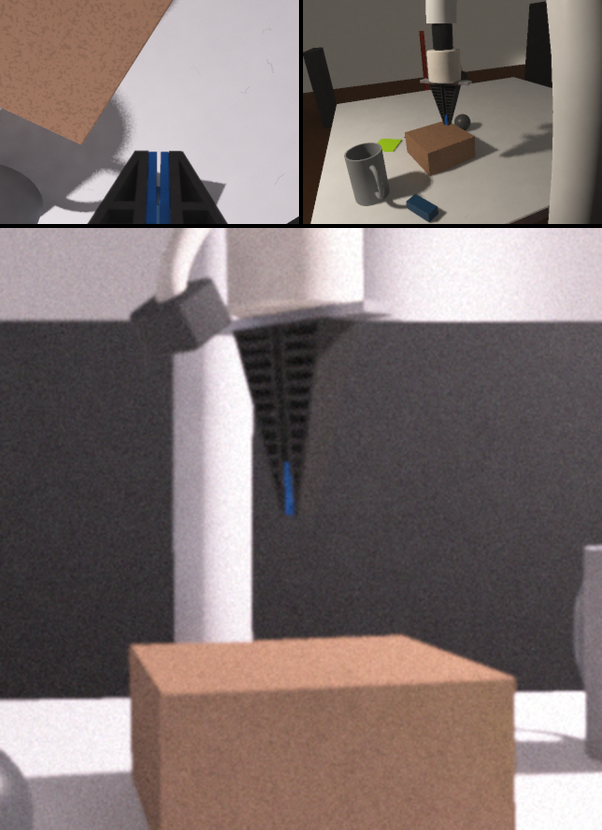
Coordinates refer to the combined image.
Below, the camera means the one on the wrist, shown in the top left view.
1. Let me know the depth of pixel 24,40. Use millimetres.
The depth is 151 millimetres.
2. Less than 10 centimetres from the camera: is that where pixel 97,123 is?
No
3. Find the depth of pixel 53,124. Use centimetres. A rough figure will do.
Maybe 17 centimetres.
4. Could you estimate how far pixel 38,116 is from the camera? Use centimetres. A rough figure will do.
The depth is 17 centimetres.
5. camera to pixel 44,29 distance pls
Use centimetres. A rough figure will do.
The depth is 15 centimetres.
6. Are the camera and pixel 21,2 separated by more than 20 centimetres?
No
